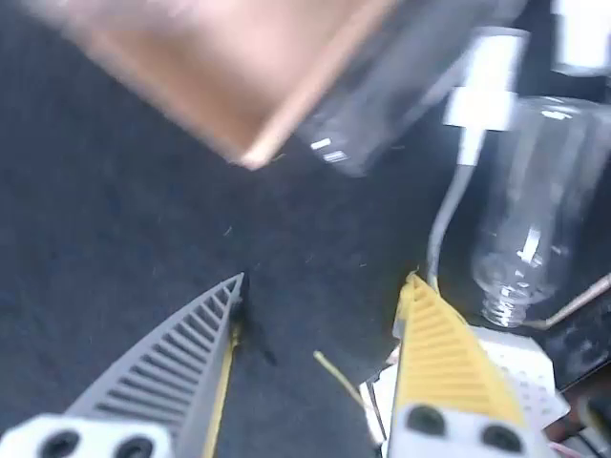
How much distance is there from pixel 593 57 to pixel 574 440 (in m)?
0.227

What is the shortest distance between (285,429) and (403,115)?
0.212 metres

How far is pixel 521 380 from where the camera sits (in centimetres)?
24.8

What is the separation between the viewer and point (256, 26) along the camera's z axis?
7.94 inches

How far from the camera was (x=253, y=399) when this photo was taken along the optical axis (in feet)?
0.924

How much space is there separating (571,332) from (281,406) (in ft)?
0.586

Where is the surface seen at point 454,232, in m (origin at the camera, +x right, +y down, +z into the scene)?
(0.085, 0.005, 0.231)

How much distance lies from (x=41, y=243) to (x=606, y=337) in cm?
32.9

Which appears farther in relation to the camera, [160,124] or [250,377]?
[250,377]

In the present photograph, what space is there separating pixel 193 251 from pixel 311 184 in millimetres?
78

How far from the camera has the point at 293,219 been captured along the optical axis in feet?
0.774

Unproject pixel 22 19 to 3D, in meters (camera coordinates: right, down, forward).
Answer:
(-0.132, -0.099, 0.210)

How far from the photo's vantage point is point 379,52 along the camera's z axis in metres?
0.203

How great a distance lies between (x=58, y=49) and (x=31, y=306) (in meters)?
0.156

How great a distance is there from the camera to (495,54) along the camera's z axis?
19.9cm

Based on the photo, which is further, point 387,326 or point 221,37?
point 387,326

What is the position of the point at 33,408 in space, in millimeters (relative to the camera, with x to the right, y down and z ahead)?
(-181, 128, 301)

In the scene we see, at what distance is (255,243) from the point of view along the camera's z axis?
24.3 cm

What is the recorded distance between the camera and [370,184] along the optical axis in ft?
0.741

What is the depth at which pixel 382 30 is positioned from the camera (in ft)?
0.655

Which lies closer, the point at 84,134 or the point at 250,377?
the point at 84,134
